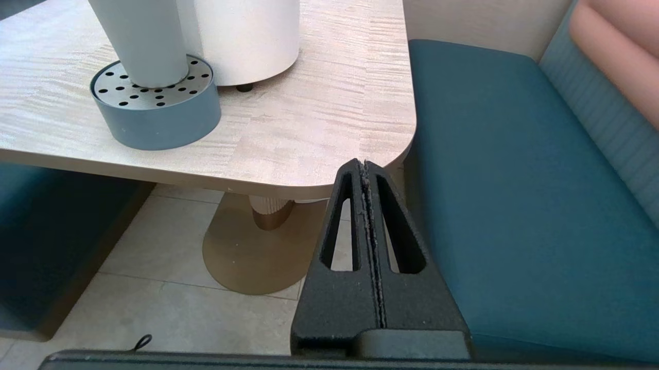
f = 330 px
How far away does the spot at (323, 20) sit from the point where this was shot?
about 62.3 centimetres

how far is the cup at (141, 41) from the spot at (208, 297) in real life
about 82.2 centimetres

Which has the lower depth value, the spot at (561, 66) or the cup at (141, 41)?
the cup at (141, 41)

